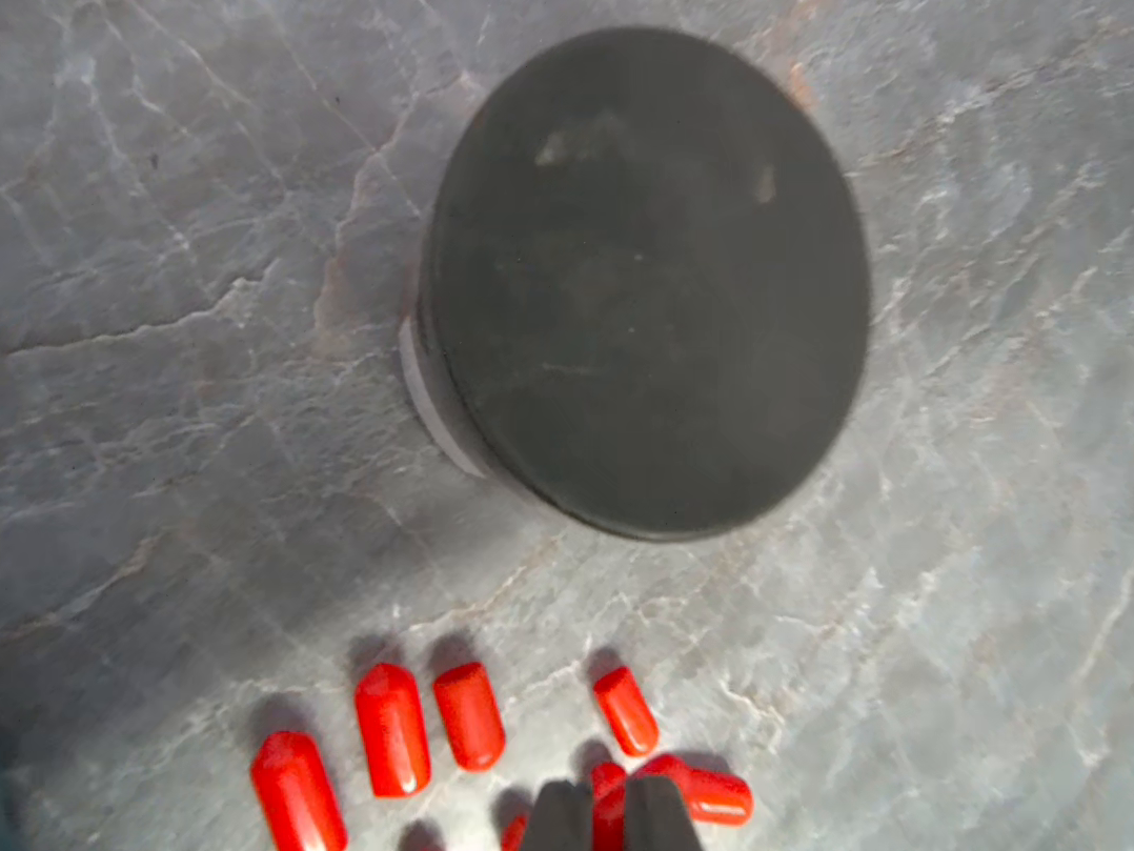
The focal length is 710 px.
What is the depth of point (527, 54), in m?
0.156
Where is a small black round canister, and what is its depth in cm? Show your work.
Location: (643, 284)
Endpoints: (436, 212), (864, 355)
Apparent size = √((864 - 436)² + (355 - 212)²) = 451 px
Physical size ≈ 6.7 cm
Distance from the camera = focal length · physical size / apparent size = 710 · 6.7 / 451 = 10.5 cm
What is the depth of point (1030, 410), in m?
0.205
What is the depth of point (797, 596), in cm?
17.7
